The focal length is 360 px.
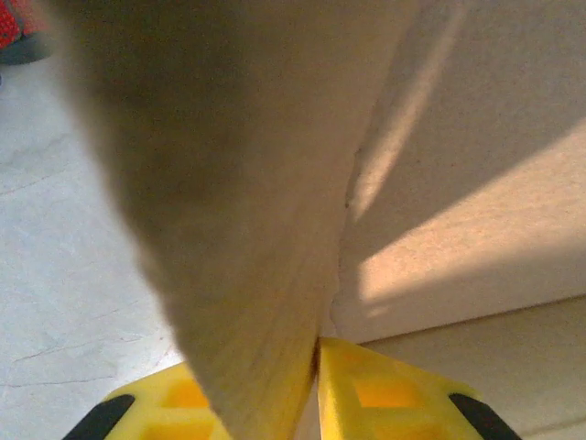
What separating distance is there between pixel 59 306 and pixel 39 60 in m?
0.14

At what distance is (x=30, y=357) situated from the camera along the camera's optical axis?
0.22 meters

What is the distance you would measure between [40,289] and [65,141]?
0.09 meters

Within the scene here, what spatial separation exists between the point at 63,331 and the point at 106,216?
7.6 centimetres

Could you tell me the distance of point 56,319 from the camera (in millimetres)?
219

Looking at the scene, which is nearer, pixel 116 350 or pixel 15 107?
pixel 15 107

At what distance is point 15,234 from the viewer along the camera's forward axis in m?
0.20

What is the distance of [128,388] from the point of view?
2.59 inches

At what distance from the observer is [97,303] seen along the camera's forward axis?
8.90 inches

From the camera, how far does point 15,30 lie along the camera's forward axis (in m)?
0.16

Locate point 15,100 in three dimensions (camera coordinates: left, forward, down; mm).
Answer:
(151, 196, -67)

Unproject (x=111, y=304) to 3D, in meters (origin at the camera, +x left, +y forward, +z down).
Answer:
(0.113, 0.229, 0.054)

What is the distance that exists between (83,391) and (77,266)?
83 millimetres

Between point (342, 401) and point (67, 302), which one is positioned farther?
point (67, 302)

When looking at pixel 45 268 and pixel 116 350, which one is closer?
pixel 45 268

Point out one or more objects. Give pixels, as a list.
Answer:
- brown cardboard wall (248, 228)

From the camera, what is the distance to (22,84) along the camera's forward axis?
19.7 cm

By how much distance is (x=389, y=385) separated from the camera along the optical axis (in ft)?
0.23
